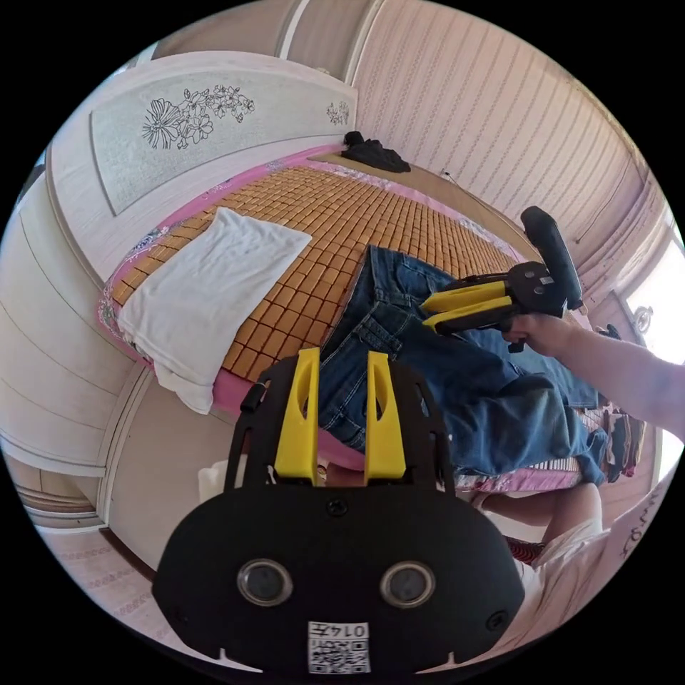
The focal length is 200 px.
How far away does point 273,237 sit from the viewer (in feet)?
1.155

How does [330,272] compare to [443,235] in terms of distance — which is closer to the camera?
[330,272]

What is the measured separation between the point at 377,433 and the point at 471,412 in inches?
9.63

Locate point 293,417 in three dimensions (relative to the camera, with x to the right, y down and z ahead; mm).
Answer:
(-21, 27, 78)

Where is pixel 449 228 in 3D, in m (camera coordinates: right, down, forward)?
(0.392, -0.452, 0.612)

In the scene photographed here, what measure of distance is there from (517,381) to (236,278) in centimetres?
50.0

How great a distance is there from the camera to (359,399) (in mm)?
198

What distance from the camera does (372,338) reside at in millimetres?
239

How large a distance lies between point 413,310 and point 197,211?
0.608 meters

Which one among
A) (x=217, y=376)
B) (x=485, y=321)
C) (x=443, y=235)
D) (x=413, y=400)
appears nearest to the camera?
(x=413, y=400)

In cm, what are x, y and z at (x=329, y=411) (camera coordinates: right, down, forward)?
(-1.5, 5.9, 18.8)

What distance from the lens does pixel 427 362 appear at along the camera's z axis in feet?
0.856

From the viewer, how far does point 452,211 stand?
752 mm

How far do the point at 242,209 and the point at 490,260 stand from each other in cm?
82.6

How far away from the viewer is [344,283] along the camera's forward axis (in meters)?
0.345

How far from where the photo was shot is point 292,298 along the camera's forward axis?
31.1 centimetres

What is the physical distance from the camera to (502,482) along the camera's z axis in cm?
26.0

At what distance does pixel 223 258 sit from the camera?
0.982 ft

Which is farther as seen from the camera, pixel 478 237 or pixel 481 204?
pixel 481 204

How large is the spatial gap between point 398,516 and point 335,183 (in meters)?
0.861

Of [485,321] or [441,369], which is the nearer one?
[485,321]

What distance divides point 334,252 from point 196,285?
26.5 cm

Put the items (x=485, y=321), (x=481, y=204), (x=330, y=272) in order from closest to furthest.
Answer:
(x=485, y=321) → (x=330, y=272) → (x=481, y=204)
